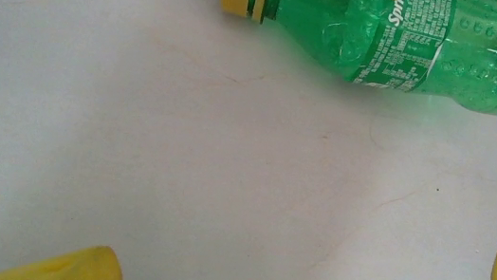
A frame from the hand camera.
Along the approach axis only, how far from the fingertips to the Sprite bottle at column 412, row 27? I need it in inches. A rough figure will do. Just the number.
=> 3
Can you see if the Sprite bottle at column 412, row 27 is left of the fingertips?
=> no
